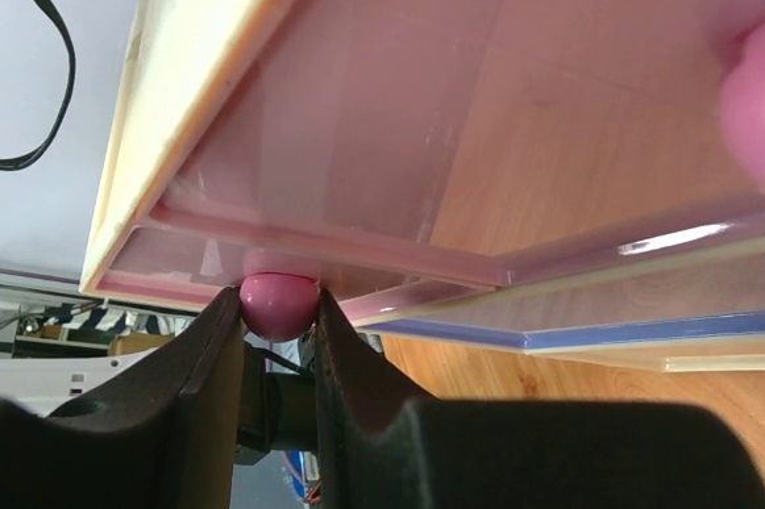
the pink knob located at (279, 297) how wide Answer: roughly 1.6 cm
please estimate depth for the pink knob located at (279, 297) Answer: roughly 12.5 cm
